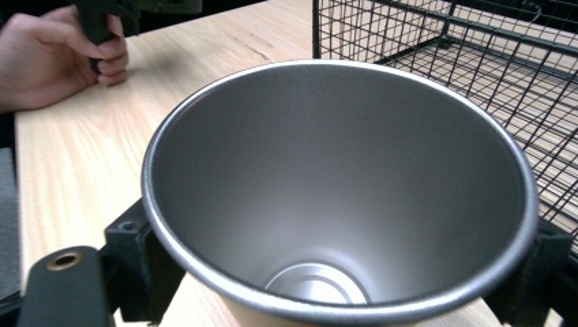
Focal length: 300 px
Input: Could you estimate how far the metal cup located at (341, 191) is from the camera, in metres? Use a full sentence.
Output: The distance between the lens and the metal cup located at (341, 191) is 0.105 m.
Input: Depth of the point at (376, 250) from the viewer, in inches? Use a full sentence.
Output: The estimated depth of the point at (376, 250) from the camera is 4.1 in.
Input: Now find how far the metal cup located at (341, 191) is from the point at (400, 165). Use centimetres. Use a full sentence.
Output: Going straight from the point at (400, 165) to the metal cup located at (341, 191) covers 2.5 cm.
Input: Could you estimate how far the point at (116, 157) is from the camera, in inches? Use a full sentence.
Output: The point at (116, 157) appears at a camera distance of 9.7 in.
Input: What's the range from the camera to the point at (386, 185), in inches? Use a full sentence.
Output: From where the picture was taken, the point at (386, 185) is about 3.7 in away.
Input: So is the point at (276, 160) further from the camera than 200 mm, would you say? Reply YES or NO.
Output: NO
